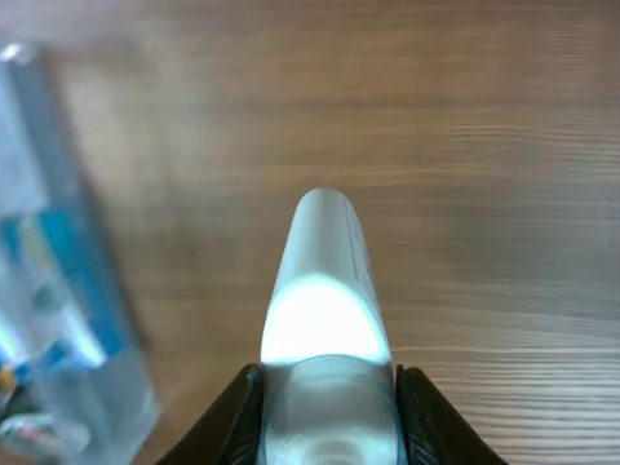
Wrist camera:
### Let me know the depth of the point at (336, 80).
271 mm

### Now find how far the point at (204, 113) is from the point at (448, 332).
229 mm

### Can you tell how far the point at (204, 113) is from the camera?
287 mm

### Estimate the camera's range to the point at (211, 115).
286 mm

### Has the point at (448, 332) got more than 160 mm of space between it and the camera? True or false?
true

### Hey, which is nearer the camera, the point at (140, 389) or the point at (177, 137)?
the point at (177, 137)

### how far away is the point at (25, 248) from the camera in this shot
277 mm

